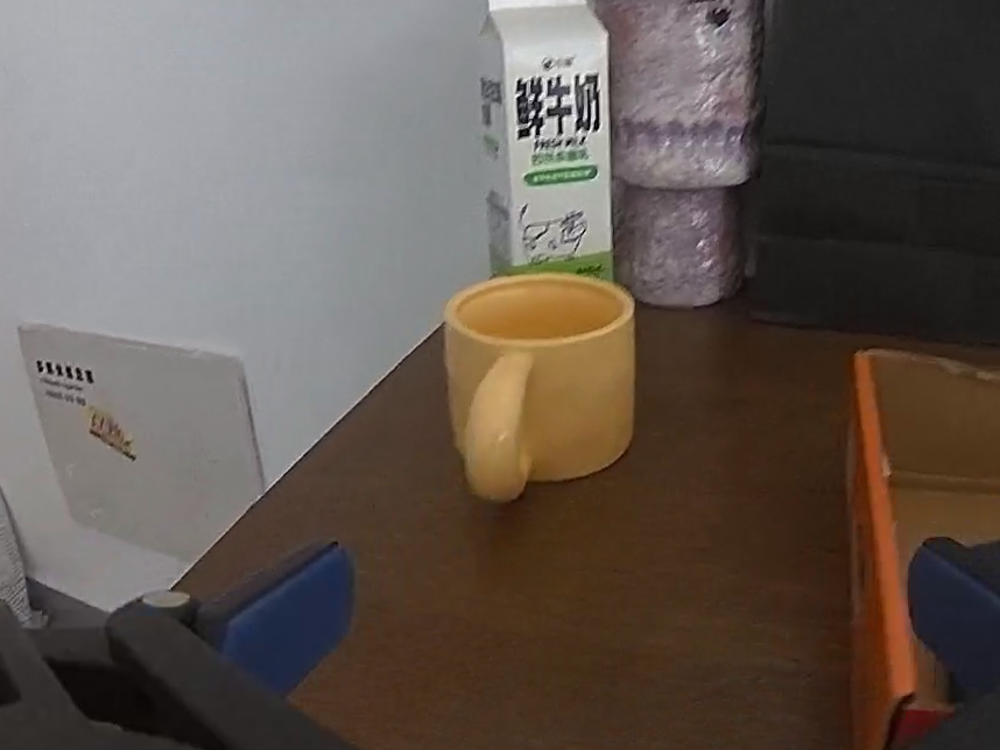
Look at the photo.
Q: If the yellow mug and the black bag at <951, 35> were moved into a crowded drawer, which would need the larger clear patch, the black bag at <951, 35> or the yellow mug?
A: the black bag
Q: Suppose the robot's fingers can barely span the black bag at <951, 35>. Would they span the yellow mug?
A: yes
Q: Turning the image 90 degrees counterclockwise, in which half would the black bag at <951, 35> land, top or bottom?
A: top
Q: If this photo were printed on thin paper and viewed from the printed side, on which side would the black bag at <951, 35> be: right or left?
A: right
